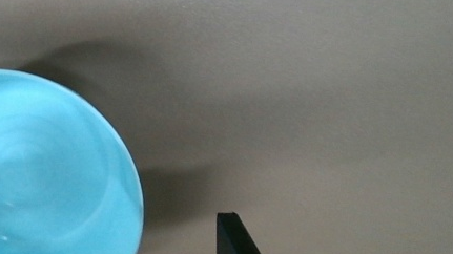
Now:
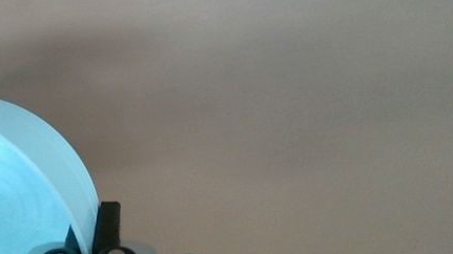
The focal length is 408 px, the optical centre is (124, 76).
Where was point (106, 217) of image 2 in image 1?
on the gripper
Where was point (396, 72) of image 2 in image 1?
[244, 143]
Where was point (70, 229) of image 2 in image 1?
on the gripper
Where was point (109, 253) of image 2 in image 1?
on the gripper
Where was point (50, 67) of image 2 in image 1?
out of view
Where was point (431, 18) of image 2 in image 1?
[287, 54]
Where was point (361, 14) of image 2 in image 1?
[173, 57]
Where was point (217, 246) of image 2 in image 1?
out of view
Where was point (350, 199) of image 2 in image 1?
out of view
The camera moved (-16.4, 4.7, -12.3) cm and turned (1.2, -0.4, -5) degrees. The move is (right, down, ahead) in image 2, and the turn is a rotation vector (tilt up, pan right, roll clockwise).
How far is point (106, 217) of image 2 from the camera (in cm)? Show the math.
Match in image 1: it moves with the camera, so can't triangulate
Depth by eye ≈ 14.5 cm
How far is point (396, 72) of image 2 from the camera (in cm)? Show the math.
Match in image 1: (244, 143)
Lens distortion: small
Corrected for the turn = (244, 143) rotated by (-1.2, 0.4, 5) degrees = (241, 162)
Disparity in x = 241 − 396 = -155 px
Pixels from centre = 241 − 124 = 117 px
Depth = (focal length × move right − pixels from centre × move ahead) ÷ disparity = (408 × (-16.4) − 117 × (-12.3)) ÷ (-155) = (-6691.2 − (-1439.1)) ÷ (-155) = -5252.1 ÷ (-155) = 33.9 cm
